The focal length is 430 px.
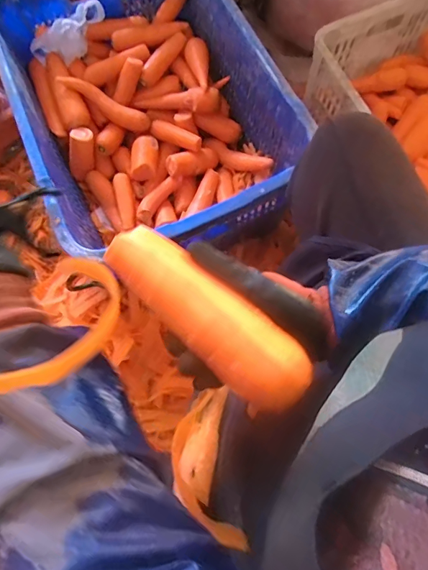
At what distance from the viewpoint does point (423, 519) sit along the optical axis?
6.84 inches

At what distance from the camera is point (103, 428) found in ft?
0.93

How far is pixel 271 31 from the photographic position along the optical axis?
3.422 feet

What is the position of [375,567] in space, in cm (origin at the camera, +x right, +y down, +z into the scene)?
(6.6, 11.5, 18.2)

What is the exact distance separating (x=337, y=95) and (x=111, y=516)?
29.75 inches

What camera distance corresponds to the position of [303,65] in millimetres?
1010

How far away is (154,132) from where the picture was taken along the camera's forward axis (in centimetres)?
86.3

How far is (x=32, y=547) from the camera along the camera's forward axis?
0.24 m

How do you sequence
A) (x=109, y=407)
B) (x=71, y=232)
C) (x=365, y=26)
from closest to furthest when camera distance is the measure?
(x=109, y=407)
(x=71, y=232)
(x=365, y=26)

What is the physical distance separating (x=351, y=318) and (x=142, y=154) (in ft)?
2.14

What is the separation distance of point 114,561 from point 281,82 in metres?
0.68

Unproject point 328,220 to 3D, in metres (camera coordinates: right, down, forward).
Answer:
(0.132, -0.075, 0.492)

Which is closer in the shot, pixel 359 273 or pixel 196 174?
pixel 359 273

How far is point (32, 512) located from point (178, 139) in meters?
0.74

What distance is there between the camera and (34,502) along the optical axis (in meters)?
0.25

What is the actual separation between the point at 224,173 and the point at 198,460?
0.63 meters

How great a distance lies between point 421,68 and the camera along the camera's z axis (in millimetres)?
896

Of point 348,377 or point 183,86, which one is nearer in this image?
point 348,377

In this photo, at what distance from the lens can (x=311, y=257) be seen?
0.49m

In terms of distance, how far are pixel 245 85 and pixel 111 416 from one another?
0.72 meters

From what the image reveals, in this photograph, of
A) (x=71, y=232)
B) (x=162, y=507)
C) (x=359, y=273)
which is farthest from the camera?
(x=71, y=232)

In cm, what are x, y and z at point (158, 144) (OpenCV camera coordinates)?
(-11.4, -28.9, 86.2)

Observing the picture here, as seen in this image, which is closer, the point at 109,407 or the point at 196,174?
the point at 109,407
